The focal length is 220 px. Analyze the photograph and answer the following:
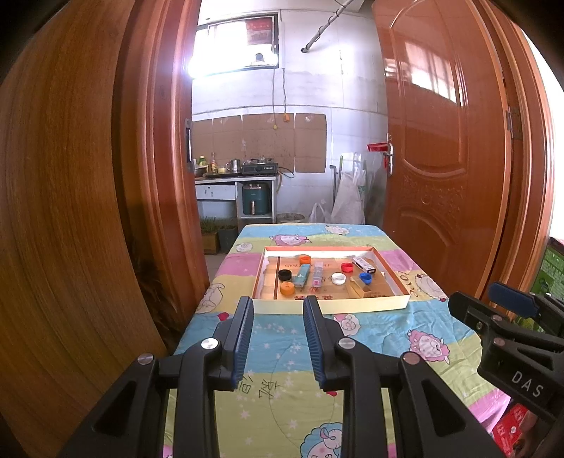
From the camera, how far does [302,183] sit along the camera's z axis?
88.02 inches

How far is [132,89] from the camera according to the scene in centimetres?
19.0

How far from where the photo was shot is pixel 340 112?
195.6 centimetres

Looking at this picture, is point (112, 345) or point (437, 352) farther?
point (437, 352)

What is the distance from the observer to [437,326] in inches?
11.87

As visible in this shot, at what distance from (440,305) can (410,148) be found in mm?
842

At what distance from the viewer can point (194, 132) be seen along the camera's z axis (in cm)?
209.5

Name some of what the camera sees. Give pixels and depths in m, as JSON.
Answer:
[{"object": "shallow white-rimmed cardboard tray", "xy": [331, 307], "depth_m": 0.362}]

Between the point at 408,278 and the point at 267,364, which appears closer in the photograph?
the point at 267,364

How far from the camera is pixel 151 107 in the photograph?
0.723 ft

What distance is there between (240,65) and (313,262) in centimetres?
248.2

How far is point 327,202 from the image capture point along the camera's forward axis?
2.268 meters

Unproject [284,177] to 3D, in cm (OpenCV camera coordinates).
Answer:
(5.4, -72.6, 220.6)

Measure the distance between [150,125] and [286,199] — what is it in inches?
82.28

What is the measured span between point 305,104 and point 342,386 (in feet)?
8.074

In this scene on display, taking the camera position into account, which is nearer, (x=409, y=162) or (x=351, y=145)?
(x=409, y=162)

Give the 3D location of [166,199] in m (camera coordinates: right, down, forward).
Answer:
(-0.178, -0.072, 0.300)

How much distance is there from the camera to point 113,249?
0.191 m
